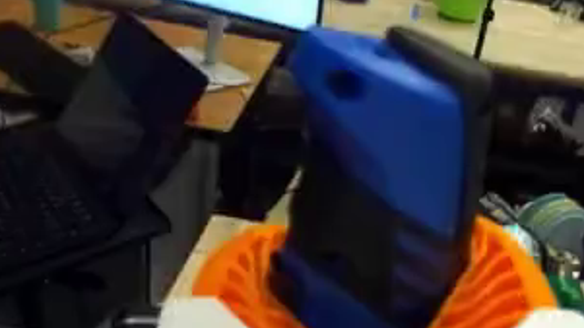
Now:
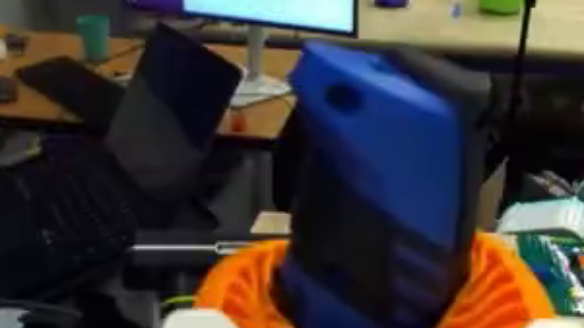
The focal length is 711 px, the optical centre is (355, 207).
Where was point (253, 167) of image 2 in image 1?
[201, 162]
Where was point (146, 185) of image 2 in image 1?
[99, 178]
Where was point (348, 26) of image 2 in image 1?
[311, 18]
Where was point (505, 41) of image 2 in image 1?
[460, 49]
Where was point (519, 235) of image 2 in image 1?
hidden
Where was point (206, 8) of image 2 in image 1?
out of view
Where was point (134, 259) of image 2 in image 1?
out of view
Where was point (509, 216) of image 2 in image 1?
hidden
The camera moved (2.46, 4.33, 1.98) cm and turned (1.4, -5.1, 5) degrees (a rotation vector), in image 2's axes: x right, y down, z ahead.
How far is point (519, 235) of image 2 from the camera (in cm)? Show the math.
Match in image 1: hidden, so can't triangulate
Depth by eye ≈ 92.1 cm
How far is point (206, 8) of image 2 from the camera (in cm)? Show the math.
Match in image 1: out of view, so can't triangulate
Depth by eye ≈ 180.7 cm
